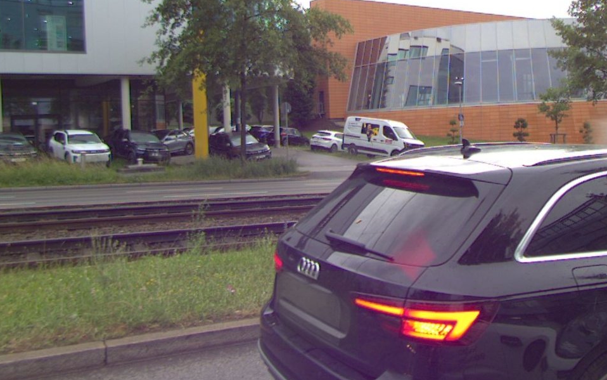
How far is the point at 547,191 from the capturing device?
2.55 m

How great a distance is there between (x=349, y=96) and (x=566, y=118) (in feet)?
74.0

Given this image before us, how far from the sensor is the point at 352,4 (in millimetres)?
64557

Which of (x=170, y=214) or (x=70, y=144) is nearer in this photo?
(x=170, y=214)

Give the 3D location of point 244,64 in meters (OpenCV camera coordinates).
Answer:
(-2.43, -5.11, 26.41)

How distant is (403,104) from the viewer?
188 feet

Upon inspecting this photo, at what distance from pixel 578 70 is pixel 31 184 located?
1139 inches

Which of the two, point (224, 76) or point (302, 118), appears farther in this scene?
point (302, 118)

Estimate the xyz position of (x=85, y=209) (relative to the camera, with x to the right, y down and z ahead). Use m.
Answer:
(-4.07, 0.32, 12.32)

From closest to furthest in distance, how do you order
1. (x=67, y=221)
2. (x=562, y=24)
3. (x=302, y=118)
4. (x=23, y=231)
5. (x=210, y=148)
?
(x=23, y=231) → (x=67, y=221) → (x=210, y=148) → (x=562, y=24) → (x=302, y=118)

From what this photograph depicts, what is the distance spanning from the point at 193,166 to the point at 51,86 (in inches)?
1143

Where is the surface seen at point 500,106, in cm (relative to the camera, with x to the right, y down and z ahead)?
(1716, -685, 5240)

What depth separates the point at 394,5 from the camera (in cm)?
6733

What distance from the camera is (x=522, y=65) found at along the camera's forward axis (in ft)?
226

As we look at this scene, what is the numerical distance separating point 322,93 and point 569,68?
94.5ft

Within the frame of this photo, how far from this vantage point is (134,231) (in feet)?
30.3

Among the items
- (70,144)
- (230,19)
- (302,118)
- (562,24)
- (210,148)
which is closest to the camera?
(230,19)

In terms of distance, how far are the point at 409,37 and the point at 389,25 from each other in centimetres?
983

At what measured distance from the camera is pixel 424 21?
229ft

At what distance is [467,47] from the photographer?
2163 inches

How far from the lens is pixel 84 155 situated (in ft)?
94.1

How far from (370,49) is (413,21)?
24.1 ft

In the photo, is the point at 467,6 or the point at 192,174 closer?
the point at 192,174
